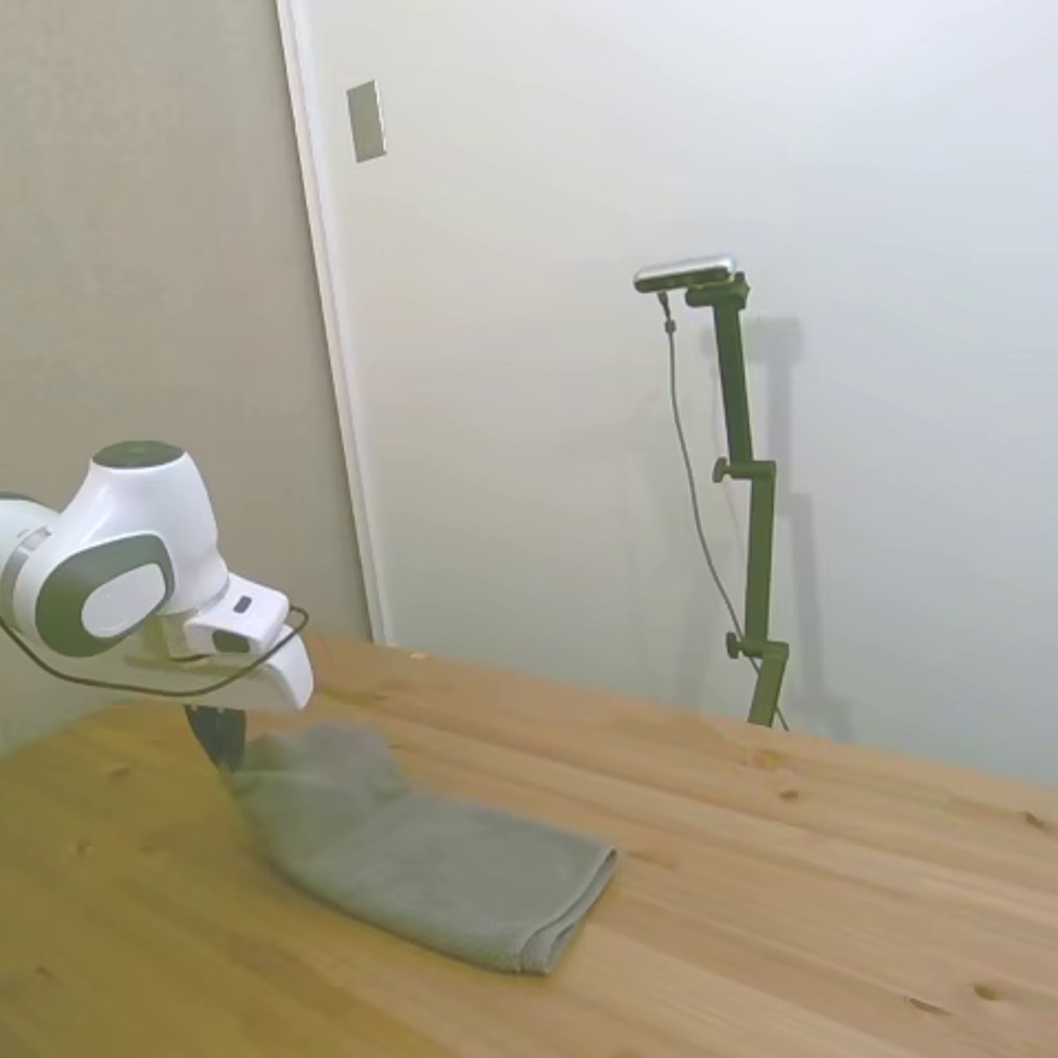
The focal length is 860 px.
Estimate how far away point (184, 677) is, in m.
0.781
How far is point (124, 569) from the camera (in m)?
0.627
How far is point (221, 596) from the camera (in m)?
0.731
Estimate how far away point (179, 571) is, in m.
0.691
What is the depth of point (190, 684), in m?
0.783
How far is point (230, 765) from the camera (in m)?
0.843
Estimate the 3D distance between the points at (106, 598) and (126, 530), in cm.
5.4
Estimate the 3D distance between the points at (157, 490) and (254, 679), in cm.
20.0
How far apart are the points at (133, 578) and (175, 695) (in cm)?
19.9
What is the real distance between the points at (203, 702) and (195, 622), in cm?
12.3
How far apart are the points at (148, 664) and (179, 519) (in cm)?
18.2
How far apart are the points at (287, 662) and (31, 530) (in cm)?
23.3
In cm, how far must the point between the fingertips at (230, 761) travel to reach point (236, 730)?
5.0
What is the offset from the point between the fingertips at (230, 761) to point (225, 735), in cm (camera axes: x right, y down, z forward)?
0.4, -3.5, -3.7
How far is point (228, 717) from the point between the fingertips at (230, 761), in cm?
7.6
